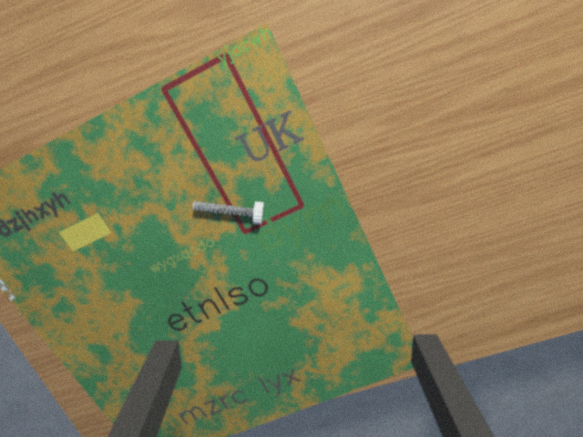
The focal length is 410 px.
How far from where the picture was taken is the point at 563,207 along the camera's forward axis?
27.2cm

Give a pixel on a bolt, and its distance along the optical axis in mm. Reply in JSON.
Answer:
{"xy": [232, 209], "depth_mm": 266}

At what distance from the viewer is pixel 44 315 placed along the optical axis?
0.31m

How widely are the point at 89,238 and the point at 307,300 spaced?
0.16 meters

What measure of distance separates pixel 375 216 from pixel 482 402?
4.865 feet

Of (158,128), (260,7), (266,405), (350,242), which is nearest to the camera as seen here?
(260,7)

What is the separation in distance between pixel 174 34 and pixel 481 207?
222 millimetres

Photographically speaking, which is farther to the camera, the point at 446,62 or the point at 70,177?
the point at 70,177

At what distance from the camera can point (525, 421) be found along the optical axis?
1.48 m

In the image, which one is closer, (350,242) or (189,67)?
(189,67)

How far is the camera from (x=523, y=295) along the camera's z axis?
0.29 metres

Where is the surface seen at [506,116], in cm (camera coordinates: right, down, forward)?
(13.3, -6.3, 25.2)

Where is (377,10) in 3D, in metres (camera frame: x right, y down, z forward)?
(0.049, -0.119, 0.234)

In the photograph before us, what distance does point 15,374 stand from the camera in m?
1.44

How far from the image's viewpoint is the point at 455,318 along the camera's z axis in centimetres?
30.3

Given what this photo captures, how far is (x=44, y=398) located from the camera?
1478 mm

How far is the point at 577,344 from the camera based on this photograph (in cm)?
136.2

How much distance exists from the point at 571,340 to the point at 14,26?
1646mm
